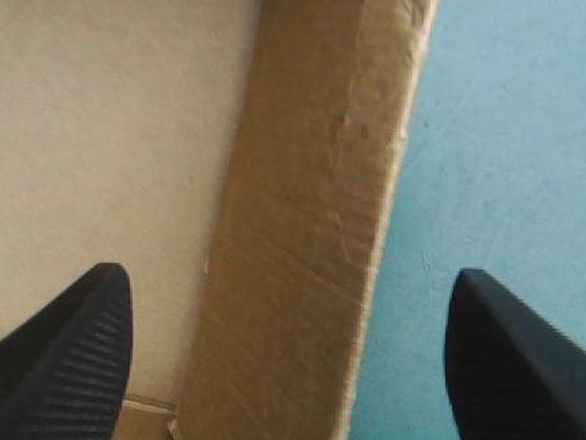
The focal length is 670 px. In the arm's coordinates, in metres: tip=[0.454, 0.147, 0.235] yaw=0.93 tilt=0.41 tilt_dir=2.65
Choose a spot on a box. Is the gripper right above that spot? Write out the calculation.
Box: at (136, 64)
Where the gripper would land: (307, 237)
Error right in the picture ≈ -0.065 m
Error up in the picture ≈ 0.065 m
Picture right, in the arm's axes = (cos(yaw), sin(yaw)) = (cos(0.93), sin(0.93)) = (0.598, 0.802)
Picture up, in the arm's axes = (-sin(yaw), cos(yaw)) = (-0.802, 0.598)
Move = error right × picture right + error up × picture up = -0.065 × (0.598, 0.802) + 0.065 × (-0.802, 0.598) = (-0.091, -0.013) m
Goal = tip + move = (0.454, 0.147) + (-0.091, -0.013) = (0.363, 0.134) m
Length of the move = √((-0.091)² + (-0.013)²) = 0.092 m
Lined up (within 0.02 m)? 0.092 ≥ 0.02, so no
